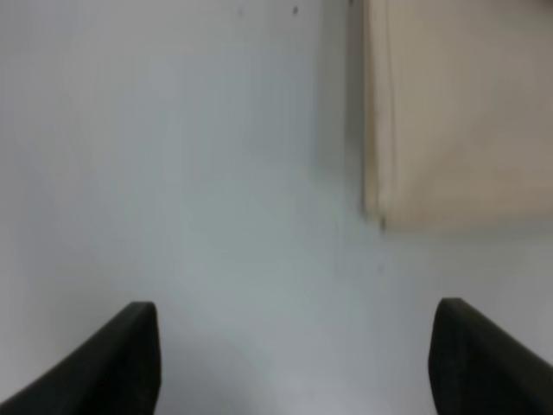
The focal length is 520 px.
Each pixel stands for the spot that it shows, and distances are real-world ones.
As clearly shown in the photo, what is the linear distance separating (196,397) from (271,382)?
0.048 m

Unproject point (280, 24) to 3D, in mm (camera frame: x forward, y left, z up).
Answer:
(309, 1, 109)

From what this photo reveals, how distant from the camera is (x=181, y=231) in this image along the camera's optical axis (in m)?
0.319

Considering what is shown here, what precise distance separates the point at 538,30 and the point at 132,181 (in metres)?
0.248

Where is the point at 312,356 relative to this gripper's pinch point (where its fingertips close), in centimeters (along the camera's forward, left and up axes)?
(20.7, -1.6, -6.2)

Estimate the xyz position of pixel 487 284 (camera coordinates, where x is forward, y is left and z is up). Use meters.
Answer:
(0.329, -0.129, -0.046)

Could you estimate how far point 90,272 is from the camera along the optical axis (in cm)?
32.0

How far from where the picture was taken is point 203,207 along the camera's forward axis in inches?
12.52

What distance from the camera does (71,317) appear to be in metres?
0.323

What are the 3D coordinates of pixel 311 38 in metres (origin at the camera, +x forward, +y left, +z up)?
(0.311, -0.018, 0.101)

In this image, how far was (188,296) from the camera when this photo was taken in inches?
12.74

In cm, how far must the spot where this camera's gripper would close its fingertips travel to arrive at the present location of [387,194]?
17.0

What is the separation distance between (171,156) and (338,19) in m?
0.128

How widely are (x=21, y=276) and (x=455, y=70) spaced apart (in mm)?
278

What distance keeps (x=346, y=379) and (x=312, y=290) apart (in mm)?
61

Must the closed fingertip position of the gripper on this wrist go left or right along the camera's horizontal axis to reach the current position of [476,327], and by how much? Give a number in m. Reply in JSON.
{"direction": "right", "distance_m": 0.035}

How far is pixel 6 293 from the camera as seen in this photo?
32.0cm

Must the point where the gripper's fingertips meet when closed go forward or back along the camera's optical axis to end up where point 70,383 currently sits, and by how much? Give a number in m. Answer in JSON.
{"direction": "back", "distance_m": 0.037}

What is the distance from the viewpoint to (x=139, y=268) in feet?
1.052

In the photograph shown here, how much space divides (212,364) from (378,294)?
11.3cm

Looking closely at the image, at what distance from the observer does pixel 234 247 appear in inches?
12.65

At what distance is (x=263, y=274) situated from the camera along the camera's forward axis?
1.062 ft
